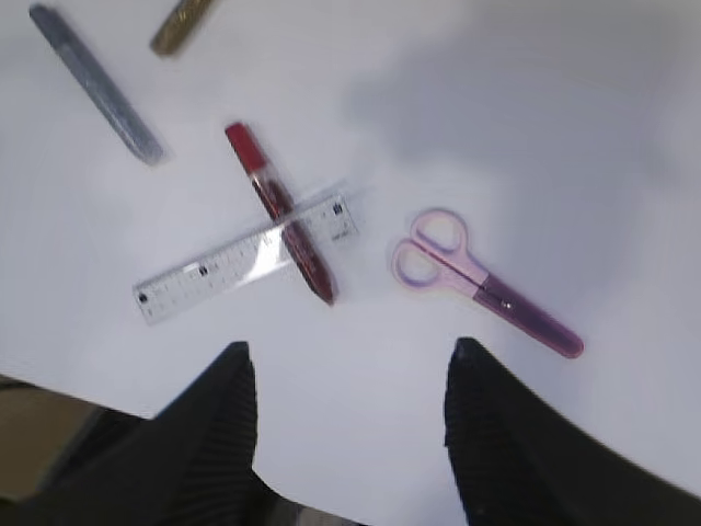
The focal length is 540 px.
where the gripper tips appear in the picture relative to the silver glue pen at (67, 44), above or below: below
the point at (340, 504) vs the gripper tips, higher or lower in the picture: lower
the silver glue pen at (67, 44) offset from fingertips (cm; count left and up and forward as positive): [17.5, 4.5, 27.6]
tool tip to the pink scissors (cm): 21.2
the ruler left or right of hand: left
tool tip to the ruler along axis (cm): 20.8
